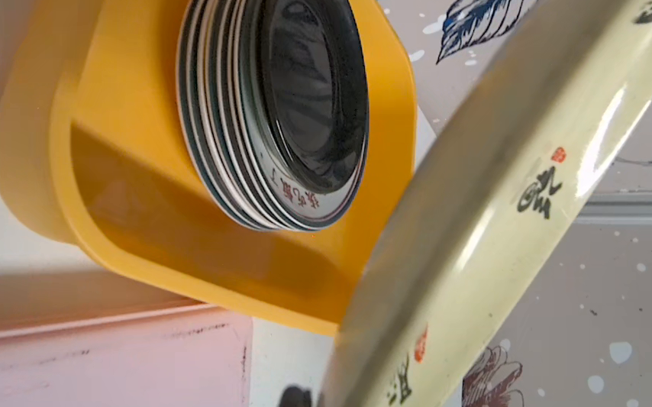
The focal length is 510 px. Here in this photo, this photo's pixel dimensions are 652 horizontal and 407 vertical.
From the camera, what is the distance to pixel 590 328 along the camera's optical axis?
0.893m

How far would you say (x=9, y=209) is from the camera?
22.6 centimetres

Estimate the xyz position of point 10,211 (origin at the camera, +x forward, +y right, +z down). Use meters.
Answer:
(0.227, -0.138, 0.002)

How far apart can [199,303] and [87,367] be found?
0.280 ft

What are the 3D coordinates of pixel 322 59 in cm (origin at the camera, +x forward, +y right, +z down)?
(35.3, -0.2, -9.6)

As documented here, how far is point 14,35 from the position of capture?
8.78 inches

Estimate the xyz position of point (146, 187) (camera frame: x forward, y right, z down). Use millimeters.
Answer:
(294, -102, -10)

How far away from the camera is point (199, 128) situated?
0.289m

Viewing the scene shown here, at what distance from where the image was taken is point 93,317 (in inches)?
10.29

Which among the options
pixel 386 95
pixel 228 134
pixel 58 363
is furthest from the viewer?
pixel 386 95

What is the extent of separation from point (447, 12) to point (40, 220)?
0.509 m

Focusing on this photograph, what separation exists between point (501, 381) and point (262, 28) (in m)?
0.818

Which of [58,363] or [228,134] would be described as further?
[228,134]

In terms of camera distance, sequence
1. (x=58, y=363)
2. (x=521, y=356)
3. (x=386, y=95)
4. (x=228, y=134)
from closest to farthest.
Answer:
(x=58, y=363)
(x=228, y=134)
(x=386, y=95)
(x=521, y=356)

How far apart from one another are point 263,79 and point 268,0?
4.5 cm

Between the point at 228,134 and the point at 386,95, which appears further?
the point at 386,95

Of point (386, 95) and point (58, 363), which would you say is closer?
point (58, 363)

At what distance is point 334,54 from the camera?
37.1cm

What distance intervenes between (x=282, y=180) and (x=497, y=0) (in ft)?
1.232

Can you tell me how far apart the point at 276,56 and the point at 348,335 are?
9.00 inches

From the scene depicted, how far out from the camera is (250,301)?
266mm

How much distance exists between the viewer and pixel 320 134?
348 mm

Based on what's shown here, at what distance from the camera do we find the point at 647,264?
34.81 inches
